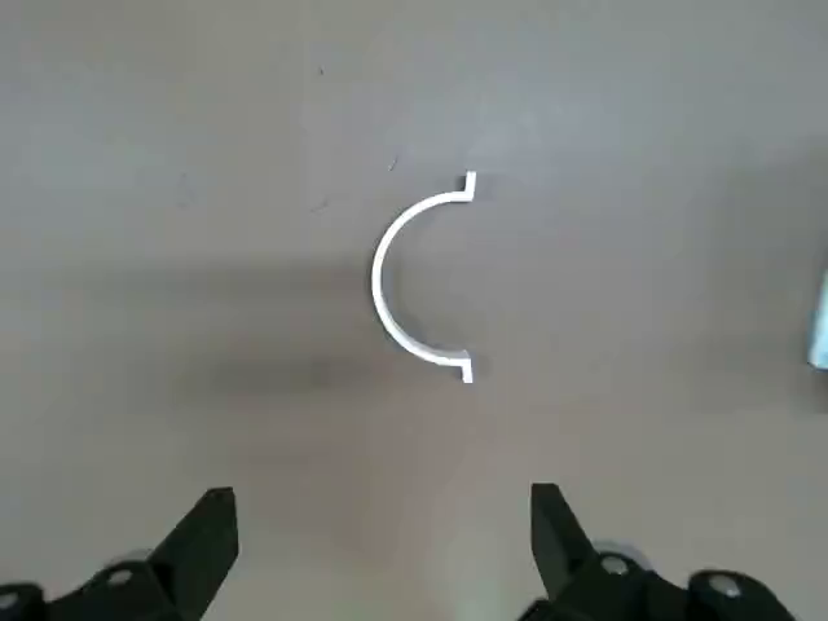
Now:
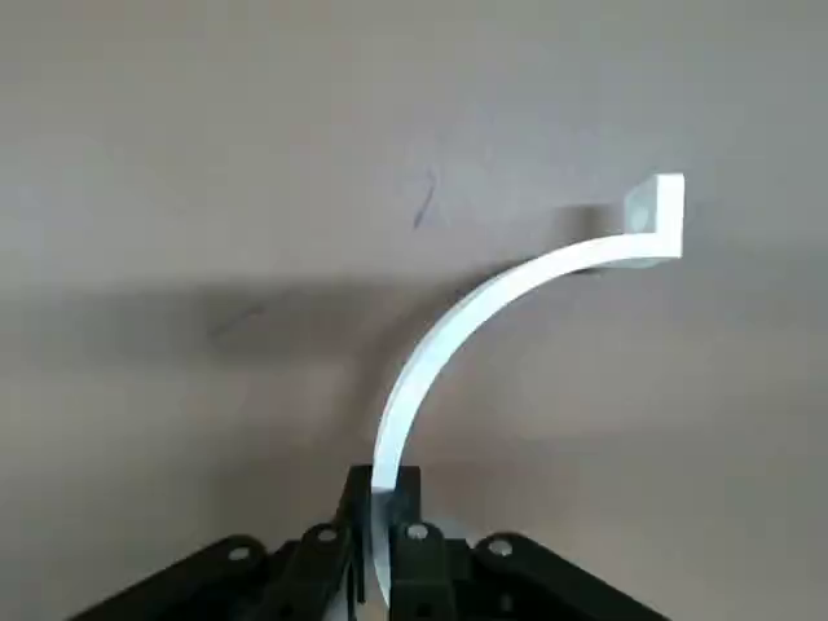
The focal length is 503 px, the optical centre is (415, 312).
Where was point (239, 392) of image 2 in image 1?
[314, 240]
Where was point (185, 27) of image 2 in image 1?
[296, 85]
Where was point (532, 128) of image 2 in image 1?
[439, 131]
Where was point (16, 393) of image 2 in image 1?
[221, 238]
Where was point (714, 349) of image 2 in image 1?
[516, 228]
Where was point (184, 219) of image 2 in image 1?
[293, 166]
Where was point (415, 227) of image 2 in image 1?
[389, 171]
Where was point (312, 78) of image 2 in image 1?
[347, 107]
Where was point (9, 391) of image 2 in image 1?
[218, 237]
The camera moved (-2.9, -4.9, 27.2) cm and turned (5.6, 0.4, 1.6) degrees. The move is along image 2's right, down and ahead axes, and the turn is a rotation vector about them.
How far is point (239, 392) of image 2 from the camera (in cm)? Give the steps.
In image 1: (314, 240)
Lens distortion: small
With the camera's turn undone = (314, 240) rotated by (-5.6, -0.4, -1.6) degrees = (310, 292)
Disparity in y = 292 - 392 = -100 px
Pixels from centre = 292 - 312 = -20 px
Depth = (focal length * move down - pixels from centre * move ahead) / disparity = (503 * (-4.9) - (-20) * 27.2) / (-100) = (-2464.7 - (-544)) / (-100) = -1920.7 / (-100) = 19.2 cm
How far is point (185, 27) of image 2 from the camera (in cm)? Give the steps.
In image 1: (296, 85)
Lens distortion: small
With the camera's turn undone = (296, 85) rotated by (-5.6, -0.4, -1.6) degrees = (291, 145)
Disparity in y = 145 - 27 = 118 px
Pixels from centre = 145 - 312 = -167 px
Depth = (focal length * move down - pixels from centre * move ahead) / disparity = (503 * (-4.9) - (-167) * 27.2) / 118 = (-2464.7 - (-4542.4)) / 118 = 2077.7 / 118 = 17.6 cm
